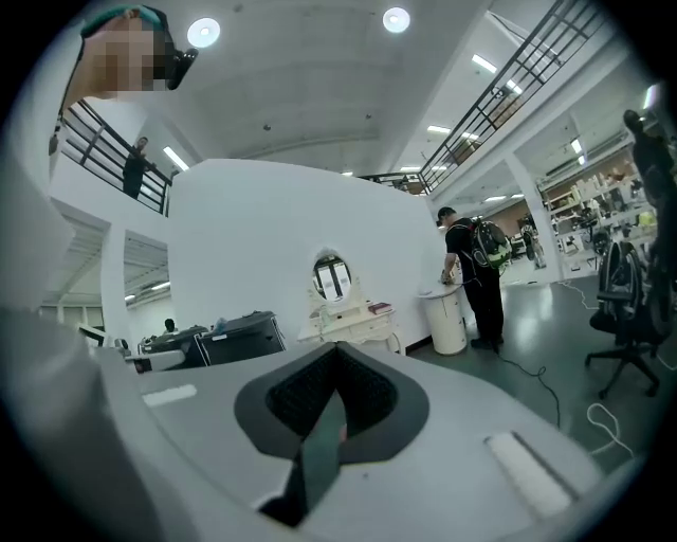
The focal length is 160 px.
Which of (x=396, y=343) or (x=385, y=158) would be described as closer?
(x=396, y=343)

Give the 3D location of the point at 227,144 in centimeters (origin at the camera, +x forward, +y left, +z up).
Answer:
(352.0, 330.2, 370.5)

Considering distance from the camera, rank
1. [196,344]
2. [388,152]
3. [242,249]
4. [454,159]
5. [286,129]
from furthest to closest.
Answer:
[388,152]
[286,129]
[454,159]
[242,249]
[196,344]

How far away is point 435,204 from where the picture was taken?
387.7 centimetres

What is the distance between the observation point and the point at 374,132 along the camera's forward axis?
461.6 centimetres

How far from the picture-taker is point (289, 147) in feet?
14.83

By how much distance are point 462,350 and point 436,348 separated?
0.31 meters

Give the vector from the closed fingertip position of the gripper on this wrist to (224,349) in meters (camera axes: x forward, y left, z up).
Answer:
(0.831, 0.808, -0.538)

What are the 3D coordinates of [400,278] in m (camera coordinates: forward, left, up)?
(1.963, -0.798, -0.142)

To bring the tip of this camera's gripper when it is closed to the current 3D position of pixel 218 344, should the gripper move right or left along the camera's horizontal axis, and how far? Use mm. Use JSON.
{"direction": "left", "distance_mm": 851}

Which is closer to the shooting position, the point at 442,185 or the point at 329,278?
the point at 329,278

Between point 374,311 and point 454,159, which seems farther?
point 454,159

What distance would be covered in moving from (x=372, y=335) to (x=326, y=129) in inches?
232.75

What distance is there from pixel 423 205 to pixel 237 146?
5449 millimetres

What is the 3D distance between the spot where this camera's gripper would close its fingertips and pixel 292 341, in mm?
1859

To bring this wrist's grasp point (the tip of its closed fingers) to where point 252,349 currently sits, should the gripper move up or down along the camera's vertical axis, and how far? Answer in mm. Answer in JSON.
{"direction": "down", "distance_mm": 536}

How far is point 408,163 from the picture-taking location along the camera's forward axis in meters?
5.56

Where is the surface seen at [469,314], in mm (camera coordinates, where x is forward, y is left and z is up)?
(2076, -2088, -751)

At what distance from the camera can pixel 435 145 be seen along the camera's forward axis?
4.78 m

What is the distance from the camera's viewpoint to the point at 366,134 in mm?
4703

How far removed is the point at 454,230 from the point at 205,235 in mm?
2929

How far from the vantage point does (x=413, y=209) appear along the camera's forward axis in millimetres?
2172

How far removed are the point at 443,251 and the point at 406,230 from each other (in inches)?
26.83

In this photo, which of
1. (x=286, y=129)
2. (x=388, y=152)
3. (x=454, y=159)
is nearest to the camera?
(x=454, y=159)

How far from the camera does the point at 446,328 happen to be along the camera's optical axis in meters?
1.48

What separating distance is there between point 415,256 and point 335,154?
5.37 metres

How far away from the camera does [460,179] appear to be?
9.345 ft
